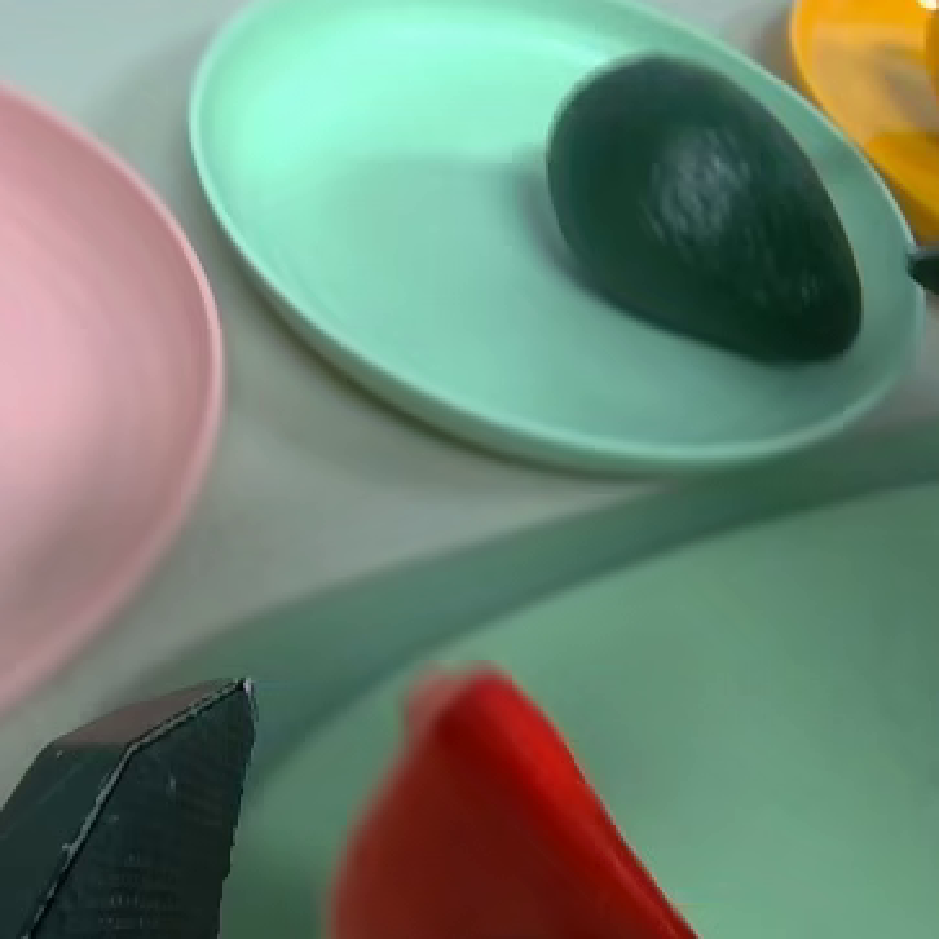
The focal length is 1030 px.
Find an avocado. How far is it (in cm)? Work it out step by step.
Location: (699, 218)
Opposite edges: (548, 150), (851, 256)
Span in the image = sqrt((851 - 548)**2 + (256 - 150)**2) = 321 px
True span ~ 8.0 cm
Distance from the camera = focal length * true span / span in the image = 1030 * 8.0 / 321 = 25.7 cm
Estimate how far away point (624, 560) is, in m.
0.227
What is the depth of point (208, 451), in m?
0.199
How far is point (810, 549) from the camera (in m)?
0.242
